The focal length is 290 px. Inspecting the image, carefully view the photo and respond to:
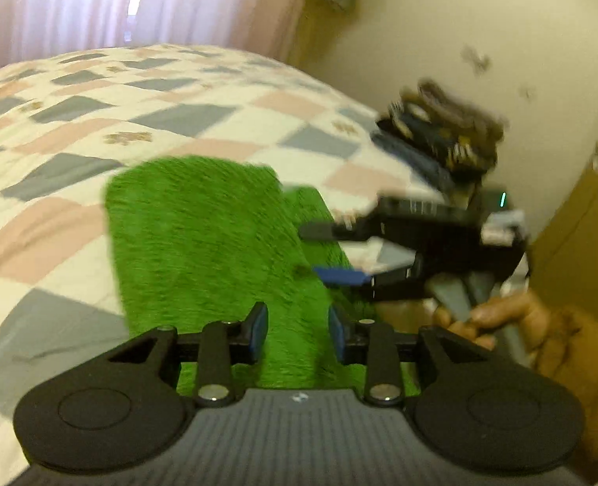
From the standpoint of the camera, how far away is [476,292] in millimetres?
215

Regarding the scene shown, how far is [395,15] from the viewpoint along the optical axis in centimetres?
142.7

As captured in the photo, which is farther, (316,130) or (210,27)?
(210,27)

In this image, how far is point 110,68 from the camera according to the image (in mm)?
639

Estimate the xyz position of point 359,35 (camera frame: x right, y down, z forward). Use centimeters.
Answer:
(43.9, -149.3, 168.8)

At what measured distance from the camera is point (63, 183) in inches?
10.99

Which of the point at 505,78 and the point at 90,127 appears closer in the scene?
the point at 90,127

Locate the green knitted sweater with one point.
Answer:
(195,238)

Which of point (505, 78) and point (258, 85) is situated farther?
point (505, 78)

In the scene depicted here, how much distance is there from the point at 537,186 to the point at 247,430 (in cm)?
168.9

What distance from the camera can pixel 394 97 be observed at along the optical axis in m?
1.674

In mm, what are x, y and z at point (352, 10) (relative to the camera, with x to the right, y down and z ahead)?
(399, -1720, 1636)

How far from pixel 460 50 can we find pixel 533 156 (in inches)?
28.61

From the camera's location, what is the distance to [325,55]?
6.519 feet

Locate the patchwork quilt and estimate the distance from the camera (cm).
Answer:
[61, 207], 24.4 cm

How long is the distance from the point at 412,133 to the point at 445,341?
0.646 meters

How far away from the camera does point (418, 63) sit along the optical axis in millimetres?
1456

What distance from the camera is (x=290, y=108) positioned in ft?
1.965

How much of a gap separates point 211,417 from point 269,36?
2201 mm
